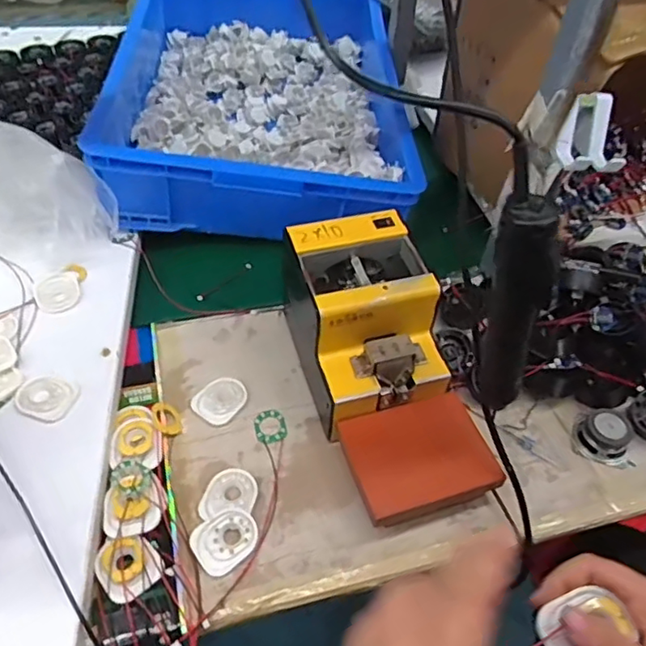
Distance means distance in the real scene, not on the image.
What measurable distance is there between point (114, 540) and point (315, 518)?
180mm

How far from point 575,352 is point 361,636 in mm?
421

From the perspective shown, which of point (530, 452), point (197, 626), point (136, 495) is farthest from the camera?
point (530, 452)

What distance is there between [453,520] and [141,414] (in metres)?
0.330

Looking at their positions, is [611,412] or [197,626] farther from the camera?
[611,412]

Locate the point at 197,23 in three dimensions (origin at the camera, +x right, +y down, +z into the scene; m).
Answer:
(-0.235, -0.560, 1.096)

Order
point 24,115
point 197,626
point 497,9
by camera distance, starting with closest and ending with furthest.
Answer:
1. point 197,626
2. point 497,9
3. point 24,115

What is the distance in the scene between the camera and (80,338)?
0.641 metres

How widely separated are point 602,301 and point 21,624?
647 mm

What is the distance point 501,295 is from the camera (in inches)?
16.85

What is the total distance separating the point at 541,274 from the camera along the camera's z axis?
1.300 feet

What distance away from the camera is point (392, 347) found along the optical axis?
0.561 metres

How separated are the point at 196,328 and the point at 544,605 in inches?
18.28

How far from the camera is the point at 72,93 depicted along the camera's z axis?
90.3 cm

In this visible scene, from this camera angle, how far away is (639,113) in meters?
0.878

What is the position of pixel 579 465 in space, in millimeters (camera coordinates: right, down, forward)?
(258, 144, 590)

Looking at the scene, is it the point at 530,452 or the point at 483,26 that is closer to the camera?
the point at 530,452

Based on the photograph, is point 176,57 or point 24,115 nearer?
point 24,115

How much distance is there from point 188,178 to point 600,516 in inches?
22.59

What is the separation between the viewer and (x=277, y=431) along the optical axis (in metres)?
0.614

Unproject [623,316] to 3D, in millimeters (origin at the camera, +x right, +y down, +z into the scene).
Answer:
(334, -8, 652)

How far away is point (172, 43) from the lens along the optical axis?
3.557 ft

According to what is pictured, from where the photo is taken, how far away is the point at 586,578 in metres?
0.375
